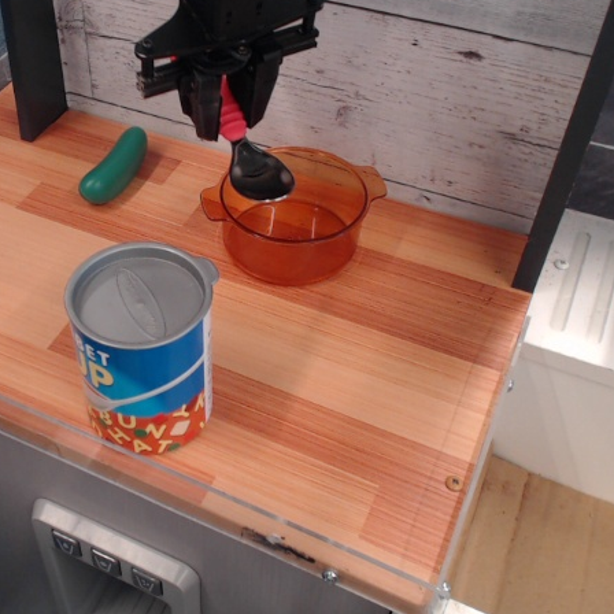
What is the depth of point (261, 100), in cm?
45.0
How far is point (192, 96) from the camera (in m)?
0.425
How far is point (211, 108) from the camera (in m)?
0.437
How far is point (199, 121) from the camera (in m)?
0.442
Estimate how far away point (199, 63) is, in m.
0.418
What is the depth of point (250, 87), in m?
0.450
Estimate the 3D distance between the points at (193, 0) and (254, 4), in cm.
3.3
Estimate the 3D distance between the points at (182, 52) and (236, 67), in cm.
4.1
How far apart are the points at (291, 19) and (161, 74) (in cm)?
7.1
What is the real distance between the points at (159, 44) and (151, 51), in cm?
0.6
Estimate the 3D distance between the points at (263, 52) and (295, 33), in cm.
2.4
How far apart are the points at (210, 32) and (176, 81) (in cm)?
3.1
